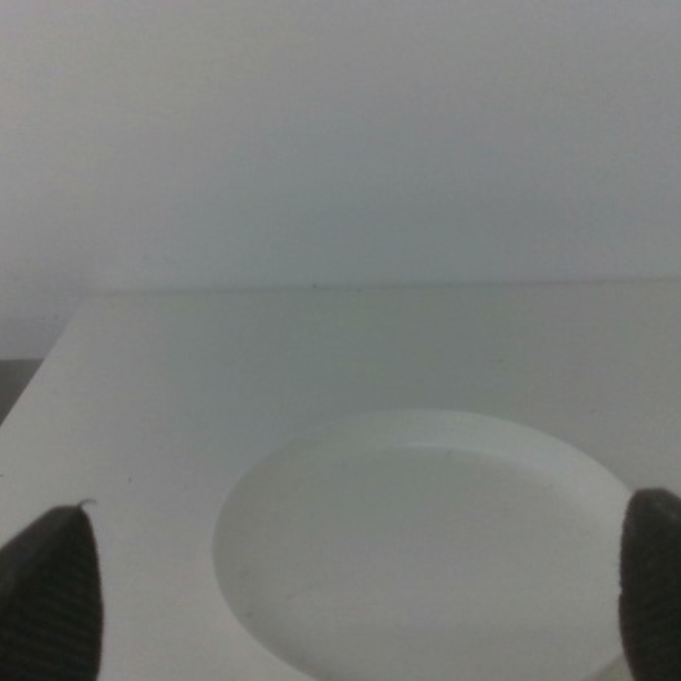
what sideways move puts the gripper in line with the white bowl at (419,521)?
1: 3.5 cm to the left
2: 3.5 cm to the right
2
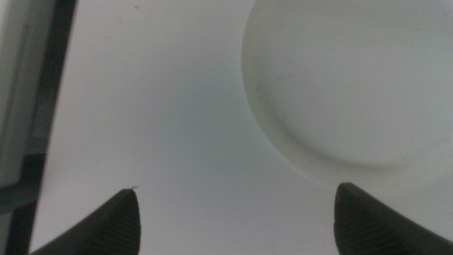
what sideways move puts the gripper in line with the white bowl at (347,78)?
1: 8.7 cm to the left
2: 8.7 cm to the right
2
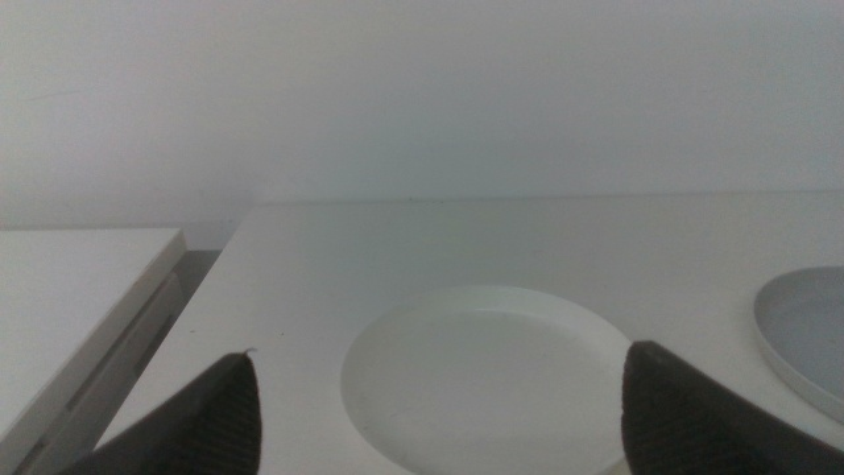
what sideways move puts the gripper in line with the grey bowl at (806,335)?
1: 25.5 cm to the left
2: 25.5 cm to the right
2
